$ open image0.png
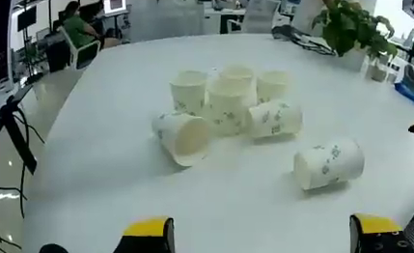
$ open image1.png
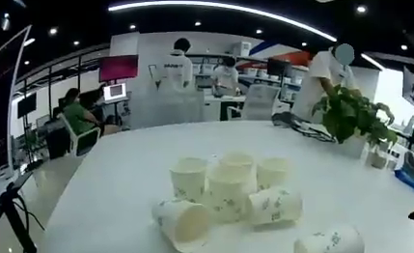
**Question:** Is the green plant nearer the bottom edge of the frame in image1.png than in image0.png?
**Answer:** yes

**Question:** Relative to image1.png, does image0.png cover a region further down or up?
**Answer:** down

